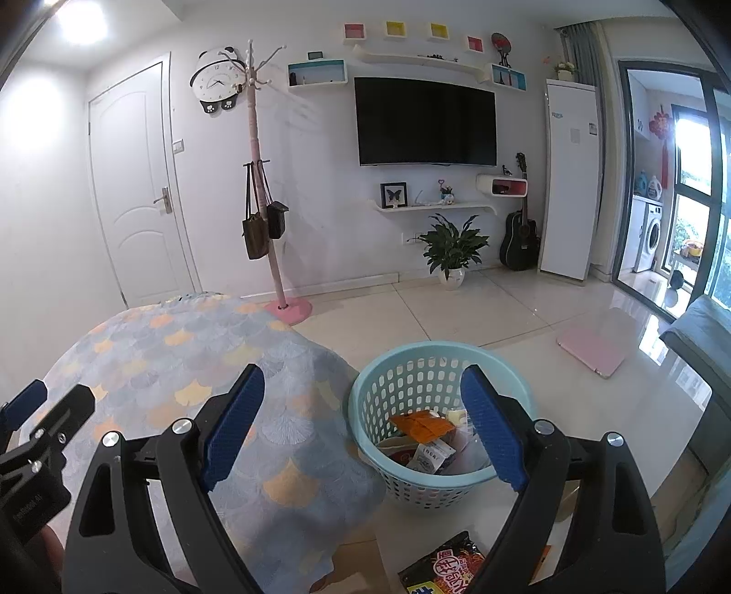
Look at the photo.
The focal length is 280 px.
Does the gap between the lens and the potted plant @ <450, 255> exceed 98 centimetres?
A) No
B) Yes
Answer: B)
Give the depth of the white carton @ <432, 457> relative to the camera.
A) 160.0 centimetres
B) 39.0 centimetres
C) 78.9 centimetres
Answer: B)
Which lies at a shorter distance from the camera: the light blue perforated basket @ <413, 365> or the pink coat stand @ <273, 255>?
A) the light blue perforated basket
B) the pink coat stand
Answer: A)
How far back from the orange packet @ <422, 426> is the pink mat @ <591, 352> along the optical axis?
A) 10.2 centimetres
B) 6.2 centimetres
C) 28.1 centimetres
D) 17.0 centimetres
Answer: C)
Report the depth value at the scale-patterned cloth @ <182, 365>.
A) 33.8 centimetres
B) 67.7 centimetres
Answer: A)
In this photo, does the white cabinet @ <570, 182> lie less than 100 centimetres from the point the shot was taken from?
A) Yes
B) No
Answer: B)
